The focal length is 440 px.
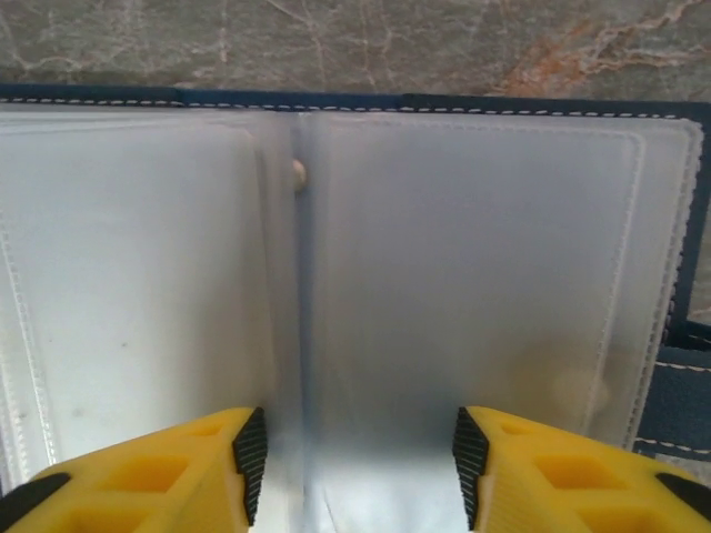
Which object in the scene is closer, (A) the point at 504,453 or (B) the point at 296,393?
(A) the point at 504,453

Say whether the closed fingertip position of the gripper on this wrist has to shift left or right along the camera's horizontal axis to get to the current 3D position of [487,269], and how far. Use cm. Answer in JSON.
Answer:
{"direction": "right", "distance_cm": 2.5}

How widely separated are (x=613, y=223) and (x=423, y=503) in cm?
7.4

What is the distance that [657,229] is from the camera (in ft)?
0.28

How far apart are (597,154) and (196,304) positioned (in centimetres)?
8.7

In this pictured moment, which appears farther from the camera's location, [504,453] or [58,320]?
[58,320]

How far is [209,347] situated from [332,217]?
0.130 ft

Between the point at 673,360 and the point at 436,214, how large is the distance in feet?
0.19

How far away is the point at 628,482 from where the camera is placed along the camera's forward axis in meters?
0.06

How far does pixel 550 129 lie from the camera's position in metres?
0.08

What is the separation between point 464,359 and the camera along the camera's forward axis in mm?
92

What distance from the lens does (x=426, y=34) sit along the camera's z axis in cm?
8.3

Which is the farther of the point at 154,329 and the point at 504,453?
the point at 154,329

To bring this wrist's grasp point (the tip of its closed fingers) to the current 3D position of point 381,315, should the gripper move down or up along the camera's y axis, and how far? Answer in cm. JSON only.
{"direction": "up", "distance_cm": 2.4}

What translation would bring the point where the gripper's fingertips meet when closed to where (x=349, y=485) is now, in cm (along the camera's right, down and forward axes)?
(-0.3, 1.7, 0.7)

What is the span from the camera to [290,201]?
0.09 metres

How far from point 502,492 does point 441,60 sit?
0.253ft

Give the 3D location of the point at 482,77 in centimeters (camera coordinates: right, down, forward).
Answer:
(2.4, -3.6, 8.4)

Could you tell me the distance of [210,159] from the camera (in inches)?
3.42

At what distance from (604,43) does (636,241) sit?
1.52 inches

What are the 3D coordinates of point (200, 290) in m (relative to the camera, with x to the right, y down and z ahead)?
(-0.034, 0.006, 0.093)

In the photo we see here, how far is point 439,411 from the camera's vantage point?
0.10 metres

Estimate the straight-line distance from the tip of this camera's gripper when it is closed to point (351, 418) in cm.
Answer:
0.4

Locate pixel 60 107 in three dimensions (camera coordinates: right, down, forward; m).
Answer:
(-0.063, -0.033, 0.090)

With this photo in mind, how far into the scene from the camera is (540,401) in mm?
93
